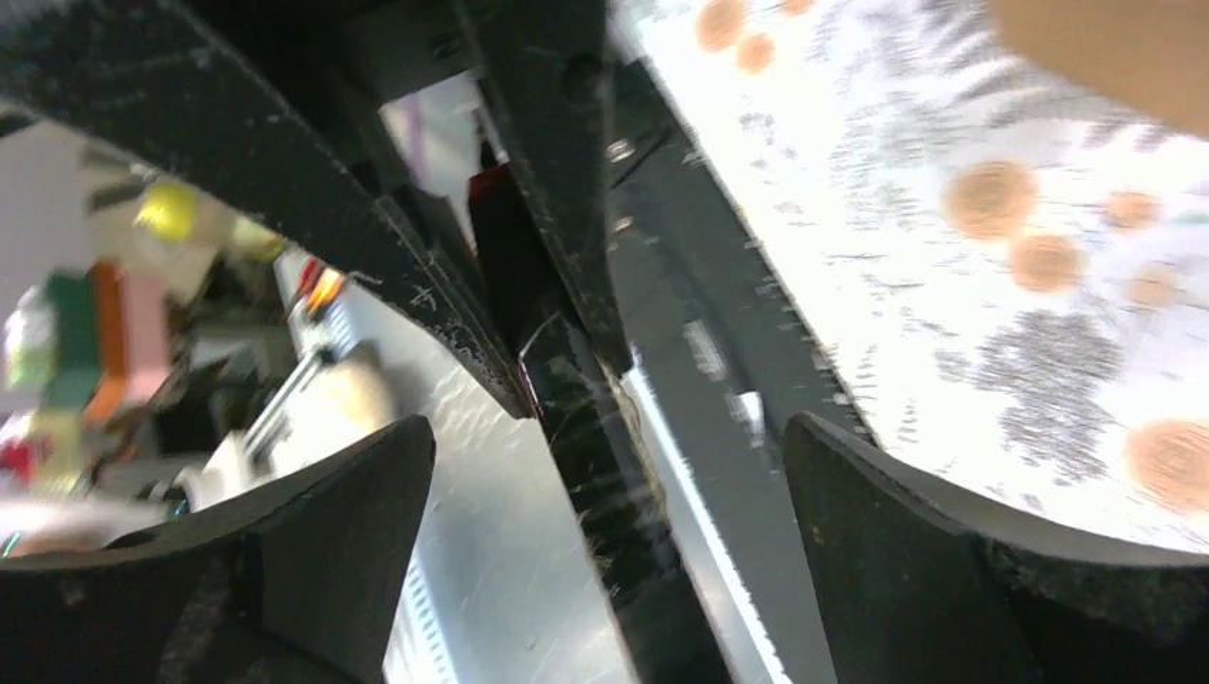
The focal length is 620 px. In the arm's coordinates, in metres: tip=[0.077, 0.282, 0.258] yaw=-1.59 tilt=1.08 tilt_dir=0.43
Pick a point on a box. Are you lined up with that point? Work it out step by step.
Box: pixel (1127, 46)
Spot straight below the gripper: (898, 396)
Error right in the image ≈ 0.104 m
Error up in the image ≈ 0.164 m
Image right, in the arm's axes = (cos(yaw), sin(yaw)) = (cos(-1.59), sin(-1.59)) = (-0.019, -1.000)
Image up, in the arm's axes = (-sin(yaw), cos(yaw)) = (1.000, -0.019)
Move = error right × image right + error up × image up = 0.104 × (-0.019, -1.000) + 0.164 × (1.000, -0.019) = (0.162, -0.107) m
New position = tip + move = (0.077, 0.282) + (0.162, -0.107) = (0.239, 0.175) m
Distance to move = √(0.162² + (-0.107)²) = 0.194 m
Lined up (within 0.02 m)? 0.194 ≥ 0.02, so no
